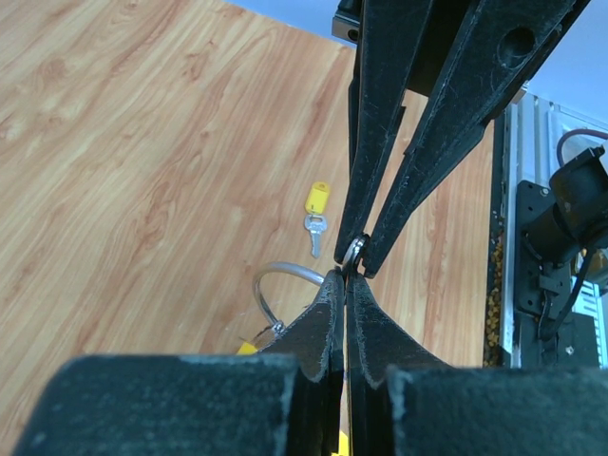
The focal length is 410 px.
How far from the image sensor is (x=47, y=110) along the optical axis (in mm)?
489

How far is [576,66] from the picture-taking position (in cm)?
59.8

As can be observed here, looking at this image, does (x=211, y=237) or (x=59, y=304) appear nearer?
(x=59, y=304)

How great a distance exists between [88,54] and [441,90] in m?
0.563

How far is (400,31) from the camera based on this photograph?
10.2 cm

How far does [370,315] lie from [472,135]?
0.058m

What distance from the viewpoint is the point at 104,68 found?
1.754 ft

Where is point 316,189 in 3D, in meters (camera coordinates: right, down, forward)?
(0.017, -0.045, 0.488)

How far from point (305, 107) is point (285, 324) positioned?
29.8 cm

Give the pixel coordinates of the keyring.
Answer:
(354, 251)

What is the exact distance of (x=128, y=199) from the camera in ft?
1.464

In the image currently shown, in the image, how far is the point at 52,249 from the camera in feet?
1.340

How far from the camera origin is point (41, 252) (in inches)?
15.97

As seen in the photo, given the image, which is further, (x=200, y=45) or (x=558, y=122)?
(x=558, y=122)

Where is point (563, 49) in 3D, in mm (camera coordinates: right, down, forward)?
(399, -275, 587)

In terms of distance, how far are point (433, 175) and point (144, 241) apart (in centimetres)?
36.6

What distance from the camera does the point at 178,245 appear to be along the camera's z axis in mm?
428

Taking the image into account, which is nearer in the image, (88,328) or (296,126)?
(88,328)
